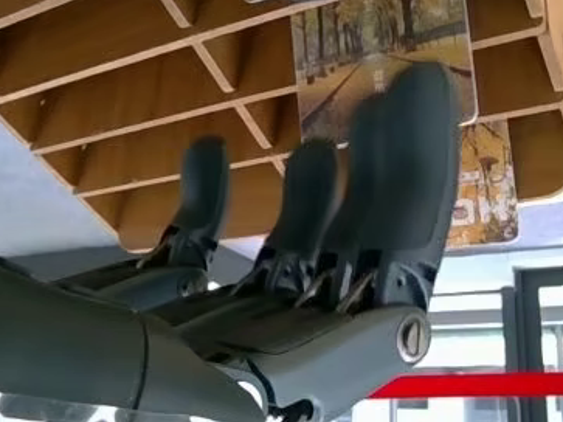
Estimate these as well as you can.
> Does the point at (89, 180) or the point at (504, 193) sit farther from the camera?
The point at (89, 180), it's more distant.
> how far away is the point at (416, 20) from the camera in this shot
(in inches) A rough figure will do.
About 7 in.
> What depth would a depth sensor at the camera report for the point at (123, 208) in inches? A rough figure will do.
Roughly 13 in.
> The point at (157, 171): less than 6 in from camera? Yes or no?
No.
> If I'm looking through this camera, how far away is the point at (472, 238) in inches? A rough figure will do.
Roughly 9 in.
> I want to know how far the point at (331, 22) is from the camera. (in inches) A rough figure will do.
8 in.
> The point at (89, 180) is how far from the point at (472, 238) in inches? A rough figure will do.
7 in
